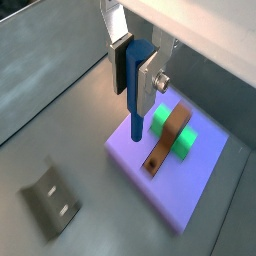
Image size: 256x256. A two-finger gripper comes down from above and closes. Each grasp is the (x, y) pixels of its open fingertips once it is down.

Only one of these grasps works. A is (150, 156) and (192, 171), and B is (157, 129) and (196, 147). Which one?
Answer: B

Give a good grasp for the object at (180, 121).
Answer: [[161, 122], [194, 151]]

